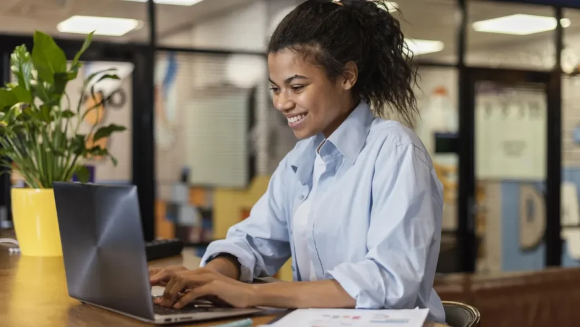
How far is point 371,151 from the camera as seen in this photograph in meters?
1.49

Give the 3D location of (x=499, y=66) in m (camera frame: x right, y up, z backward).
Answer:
(1.64, 0.76, -5.95)

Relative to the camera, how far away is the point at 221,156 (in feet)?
16.8

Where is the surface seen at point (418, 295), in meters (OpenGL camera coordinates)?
(0.23, -0.24, -1.38)

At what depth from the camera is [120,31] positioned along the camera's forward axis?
4793 millimetres

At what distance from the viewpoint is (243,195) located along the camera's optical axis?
5.16 metres

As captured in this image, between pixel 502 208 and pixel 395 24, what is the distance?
4.66m

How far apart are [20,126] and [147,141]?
2.75 m

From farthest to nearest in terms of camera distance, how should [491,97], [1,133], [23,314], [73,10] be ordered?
[491,97] > [73,10] > [1,133] > [23,314]

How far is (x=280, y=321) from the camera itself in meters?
1.18

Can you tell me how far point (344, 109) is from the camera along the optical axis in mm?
1624

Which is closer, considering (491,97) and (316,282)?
(316,282)

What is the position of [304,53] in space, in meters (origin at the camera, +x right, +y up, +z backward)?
(0.03, 0.23, -1.56)

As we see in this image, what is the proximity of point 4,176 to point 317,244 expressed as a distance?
11.8 ft

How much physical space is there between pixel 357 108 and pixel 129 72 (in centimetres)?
351

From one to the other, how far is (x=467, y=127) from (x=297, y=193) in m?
4.40

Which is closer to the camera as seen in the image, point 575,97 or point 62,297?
point 62,297

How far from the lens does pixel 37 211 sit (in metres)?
2.15

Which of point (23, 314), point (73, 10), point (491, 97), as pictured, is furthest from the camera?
point (491, 97)

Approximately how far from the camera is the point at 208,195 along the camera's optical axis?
5.11m

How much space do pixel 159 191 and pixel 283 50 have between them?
3.56m

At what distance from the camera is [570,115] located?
630 centimetres

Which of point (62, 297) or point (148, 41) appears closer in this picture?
point (62, 297)
